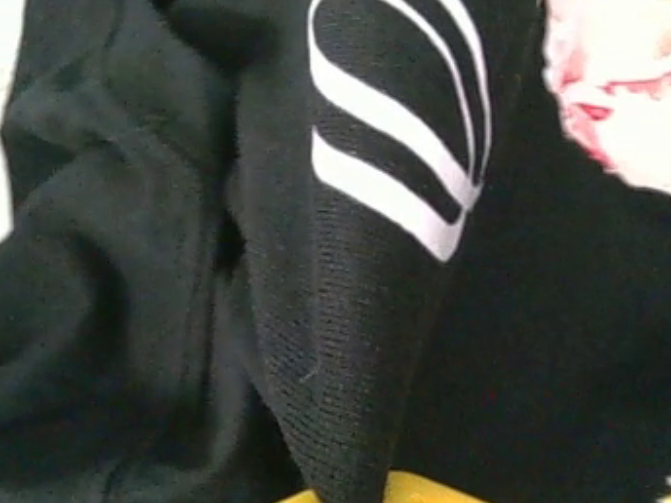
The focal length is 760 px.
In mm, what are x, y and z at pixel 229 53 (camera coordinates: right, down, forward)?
(-31, -57, 219)

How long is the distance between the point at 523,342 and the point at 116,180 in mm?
128

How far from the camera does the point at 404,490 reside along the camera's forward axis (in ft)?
0.281

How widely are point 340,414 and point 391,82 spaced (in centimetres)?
4.2

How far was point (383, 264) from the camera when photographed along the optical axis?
0.090 metres

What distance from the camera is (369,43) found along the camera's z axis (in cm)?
9.7

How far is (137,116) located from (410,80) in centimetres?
14.6

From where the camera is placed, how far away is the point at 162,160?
218mm

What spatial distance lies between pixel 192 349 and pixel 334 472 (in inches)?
5.31

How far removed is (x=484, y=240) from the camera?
6.83 inches

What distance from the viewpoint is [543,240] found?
6.67 inches

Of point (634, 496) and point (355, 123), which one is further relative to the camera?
point (634, 496)

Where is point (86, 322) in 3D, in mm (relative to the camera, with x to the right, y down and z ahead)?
(-71, 20, 220)

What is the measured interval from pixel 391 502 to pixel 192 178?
147mm

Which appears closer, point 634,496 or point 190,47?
point 634,496

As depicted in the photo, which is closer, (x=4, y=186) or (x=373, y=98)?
(x=373, y=98)

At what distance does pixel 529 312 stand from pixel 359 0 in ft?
0.305

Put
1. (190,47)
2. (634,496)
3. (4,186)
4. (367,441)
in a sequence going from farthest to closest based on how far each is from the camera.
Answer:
(4,186) > (190,47) > (634,496) > (367,441)

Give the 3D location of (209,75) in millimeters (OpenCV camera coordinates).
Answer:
(-36, -50, 216)

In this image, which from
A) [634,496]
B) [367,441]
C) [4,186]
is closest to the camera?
[367,441]

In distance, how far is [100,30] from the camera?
26.6 cm

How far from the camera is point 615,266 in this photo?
0.162 m

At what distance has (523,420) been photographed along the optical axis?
0.547 ft
